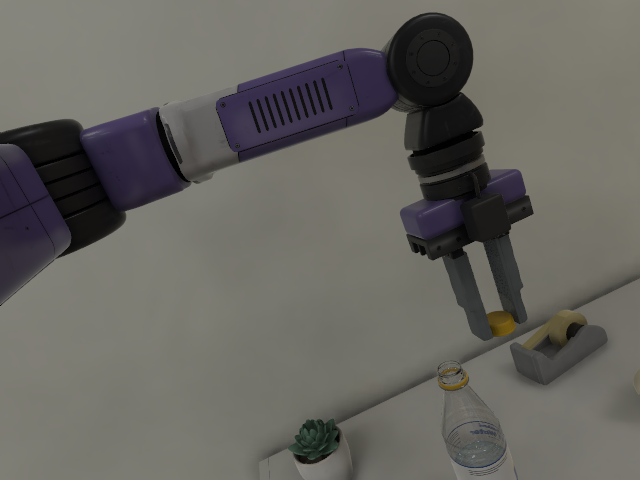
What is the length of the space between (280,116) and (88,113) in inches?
16.24

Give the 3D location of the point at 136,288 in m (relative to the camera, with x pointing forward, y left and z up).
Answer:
(0.649, 0.296, -0.078)

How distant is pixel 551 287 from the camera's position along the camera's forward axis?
0.790 m

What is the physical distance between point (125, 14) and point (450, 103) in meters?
0.507

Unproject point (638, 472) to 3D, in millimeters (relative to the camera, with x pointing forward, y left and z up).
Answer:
(466, -369, -269)

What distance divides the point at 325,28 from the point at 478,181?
41.6cm

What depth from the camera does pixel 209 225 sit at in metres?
0.653

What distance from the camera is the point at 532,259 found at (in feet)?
2.532

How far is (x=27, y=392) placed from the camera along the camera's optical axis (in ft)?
2.117

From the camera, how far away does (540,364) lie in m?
0.627

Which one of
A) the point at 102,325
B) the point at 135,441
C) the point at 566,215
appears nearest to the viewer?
the point at 102,325

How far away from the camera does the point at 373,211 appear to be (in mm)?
699

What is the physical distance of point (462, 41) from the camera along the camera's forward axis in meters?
0.326

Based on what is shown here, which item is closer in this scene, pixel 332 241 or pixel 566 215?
pixel 332 241

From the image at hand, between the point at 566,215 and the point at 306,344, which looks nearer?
the point at 306,344

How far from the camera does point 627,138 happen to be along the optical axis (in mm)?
765

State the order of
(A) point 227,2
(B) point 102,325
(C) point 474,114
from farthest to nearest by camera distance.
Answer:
(B) point 102,325 → (A) point 227,2 → (C) point 474,114

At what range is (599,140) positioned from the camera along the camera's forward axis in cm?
75.5

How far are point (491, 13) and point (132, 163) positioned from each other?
0.649 meters

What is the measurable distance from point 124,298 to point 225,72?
391mm

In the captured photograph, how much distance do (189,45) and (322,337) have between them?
1.708 ft

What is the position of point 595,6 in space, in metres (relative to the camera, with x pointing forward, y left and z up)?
(0.710, -0.485, 0.411)

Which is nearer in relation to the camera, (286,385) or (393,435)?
(393,435)
